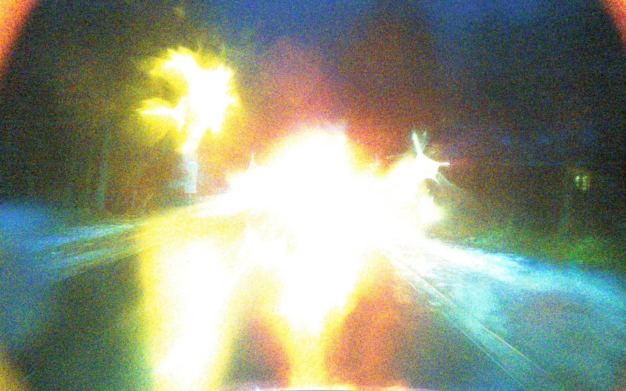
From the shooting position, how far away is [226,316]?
21.2 ft

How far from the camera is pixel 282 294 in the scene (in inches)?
320

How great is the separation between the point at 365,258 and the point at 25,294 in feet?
22.8

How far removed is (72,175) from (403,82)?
3116cm

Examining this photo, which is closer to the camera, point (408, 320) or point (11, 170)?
point (408, 320)

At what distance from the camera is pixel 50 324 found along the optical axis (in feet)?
19.8

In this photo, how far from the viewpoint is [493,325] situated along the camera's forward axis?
6026 millimetres

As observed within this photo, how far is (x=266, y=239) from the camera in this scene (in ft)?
52.9

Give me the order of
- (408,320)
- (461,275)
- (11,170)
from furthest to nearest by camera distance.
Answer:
1. (11,170)
2. (461,275)
3. (408,320)

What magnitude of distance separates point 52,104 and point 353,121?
30524mm

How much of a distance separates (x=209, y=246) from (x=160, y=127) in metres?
10.8

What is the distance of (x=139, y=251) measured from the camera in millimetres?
13513

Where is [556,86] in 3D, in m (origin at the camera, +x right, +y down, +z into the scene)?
(8.85, -3.74, 19.58)

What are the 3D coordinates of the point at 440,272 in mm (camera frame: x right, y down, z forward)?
(2301, 1428, 9882)

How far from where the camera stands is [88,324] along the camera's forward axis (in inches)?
243

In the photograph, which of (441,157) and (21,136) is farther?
(441,157)

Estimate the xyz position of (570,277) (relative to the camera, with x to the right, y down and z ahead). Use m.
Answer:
(4.20, 1.35, 8.78)

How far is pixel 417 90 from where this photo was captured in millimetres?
48972

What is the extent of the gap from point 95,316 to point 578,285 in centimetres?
677

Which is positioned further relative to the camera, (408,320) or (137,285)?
(137,285)

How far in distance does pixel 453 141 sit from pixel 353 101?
2737 cm

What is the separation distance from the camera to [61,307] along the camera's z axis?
23.6ft

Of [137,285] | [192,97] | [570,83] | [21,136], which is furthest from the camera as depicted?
[192,97]
